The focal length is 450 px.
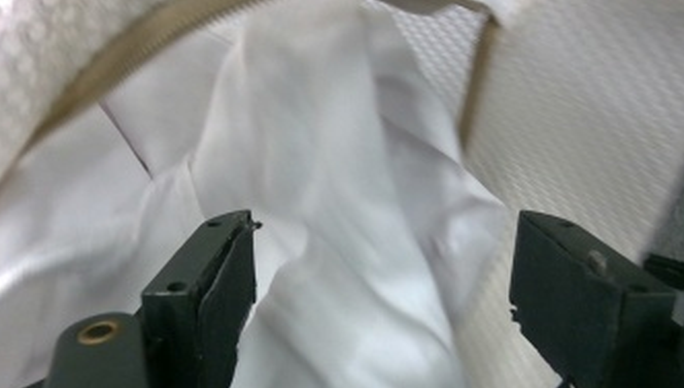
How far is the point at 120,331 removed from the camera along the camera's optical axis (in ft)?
0.210

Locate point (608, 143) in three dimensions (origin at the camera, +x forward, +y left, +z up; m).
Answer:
(0.187, -0.113, 0.021)

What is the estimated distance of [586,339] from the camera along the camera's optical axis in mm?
75

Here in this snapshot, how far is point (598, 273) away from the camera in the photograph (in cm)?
7.4

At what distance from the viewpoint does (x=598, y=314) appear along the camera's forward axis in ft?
0.238

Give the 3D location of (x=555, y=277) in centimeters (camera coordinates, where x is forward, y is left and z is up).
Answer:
(8.4, -4.1, -1.6)

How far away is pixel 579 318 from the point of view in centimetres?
7.7

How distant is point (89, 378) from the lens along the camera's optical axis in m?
0.056

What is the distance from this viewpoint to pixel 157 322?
6.8 centimetres

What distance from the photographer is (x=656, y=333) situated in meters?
0.068

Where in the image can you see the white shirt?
(324, 170)
